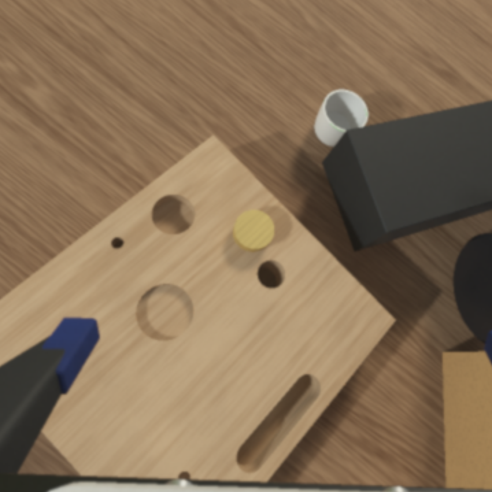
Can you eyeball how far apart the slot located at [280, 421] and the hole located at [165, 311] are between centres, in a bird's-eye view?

0.098m

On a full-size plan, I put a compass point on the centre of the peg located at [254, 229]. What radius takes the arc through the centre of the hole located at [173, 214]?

0.054m

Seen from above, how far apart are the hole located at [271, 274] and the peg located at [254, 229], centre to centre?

0.031m

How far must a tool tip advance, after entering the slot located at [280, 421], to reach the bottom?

0.022m

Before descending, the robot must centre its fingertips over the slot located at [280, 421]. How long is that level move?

0.056m

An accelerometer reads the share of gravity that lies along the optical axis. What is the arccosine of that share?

16°

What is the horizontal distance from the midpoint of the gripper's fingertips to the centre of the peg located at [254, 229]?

0.077m

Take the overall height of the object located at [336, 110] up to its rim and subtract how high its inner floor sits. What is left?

0.030m

